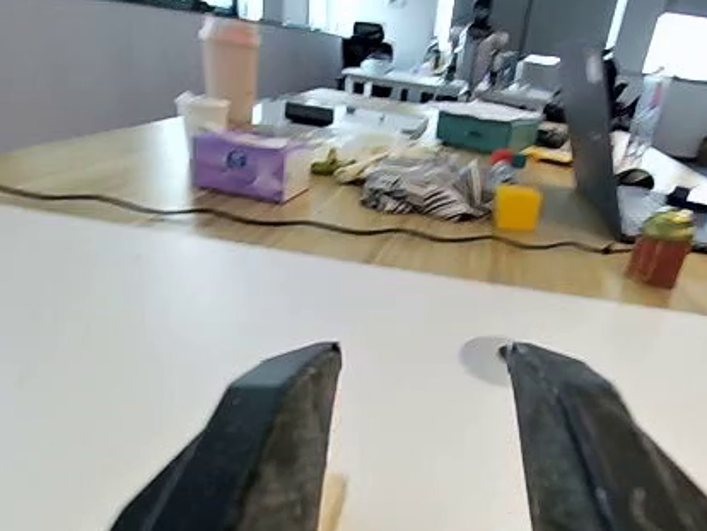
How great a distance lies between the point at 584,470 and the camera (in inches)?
2.27

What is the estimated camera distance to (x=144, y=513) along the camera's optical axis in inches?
2.32

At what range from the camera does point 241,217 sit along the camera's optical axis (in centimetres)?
55.4

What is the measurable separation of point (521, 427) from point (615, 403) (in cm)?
2.1

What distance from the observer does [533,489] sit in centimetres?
7.5

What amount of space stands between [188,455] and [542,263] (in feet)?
1.632

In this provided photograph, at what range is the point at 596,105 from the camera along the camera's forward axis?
2.103 ft

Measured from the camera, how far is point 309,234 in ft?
1.757

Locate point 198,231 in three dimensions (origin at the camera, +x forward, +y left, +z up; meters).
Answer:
(0.508, 0.143, 0.031)

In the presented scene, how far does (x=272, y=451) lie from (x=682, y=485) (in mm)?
50

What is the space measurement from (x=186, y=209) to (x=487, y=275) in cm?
31.6

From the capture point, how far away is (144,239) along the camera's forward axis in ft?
1.459

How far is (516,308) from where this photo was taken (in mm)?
384

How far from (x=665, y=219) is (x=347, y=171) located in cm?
40.1

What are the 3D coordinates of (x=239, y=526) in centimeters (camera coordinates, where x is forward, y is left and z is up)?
(5.6, 1.2, -2.9)

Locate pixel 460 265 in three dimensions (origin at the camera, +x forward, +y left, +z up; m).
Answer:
(0.491, -0.103, 0.000)

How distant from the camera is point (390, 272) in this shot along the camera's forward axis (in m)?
0.424
